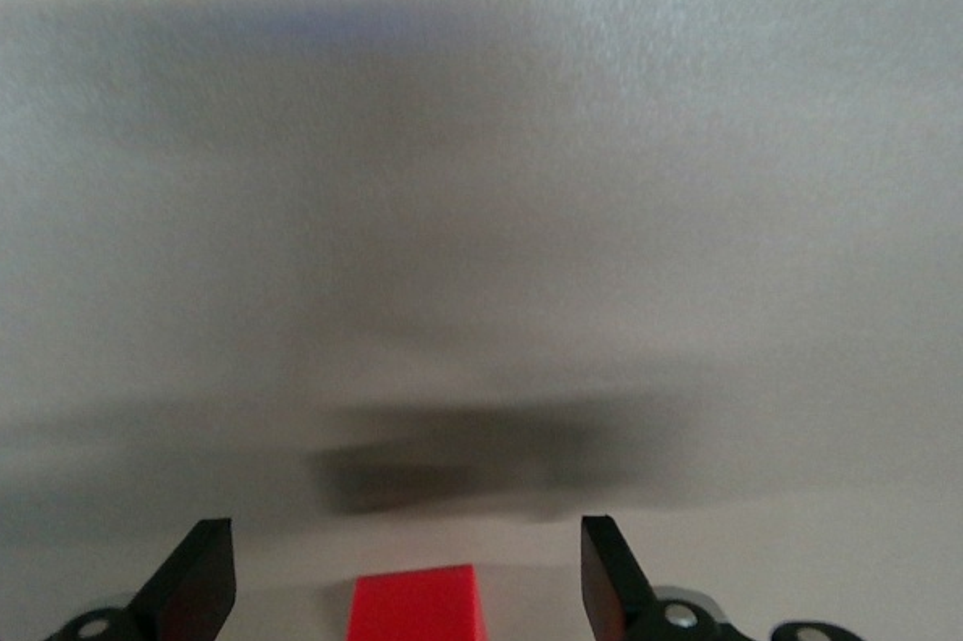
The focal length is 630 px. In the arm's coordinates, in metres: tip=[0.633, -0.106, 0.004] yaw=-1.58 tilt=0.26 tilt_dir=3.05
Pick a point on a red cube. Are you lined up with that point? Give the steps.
Red cube: pixel (418, 635)
Going straight down, the gripper lands at: (410, 508)
Gap right in the picture ≈ 0.002 m
Gap up in the picture ≈ -0.027 m
Picture right, in the arm's axes = (cos(yaw), sin(yaw)) = (cos(-1.58), sin(-1.58)) = (-0.009, -1.000)
Picture up, in the arm's axes = (-sin(yaw), cos(yaw)) = (1.000, -0.009)
Move = gap right · picture right + gap up · picture up = 0.002 · (-0.009, -1.000) + (-0.027) · (1.000, -0.009) = (-0.027, -0.002) m
Target = tip + move = (0.633, -0.106) + (-0.027, -0.002) = (0.606, -0.108) m
Length of the move = √((-0.027)² + (-0.002)²) = 0.027 m
Lined up (within 0.02 m)? 0.027 ≥ 0.02, so no
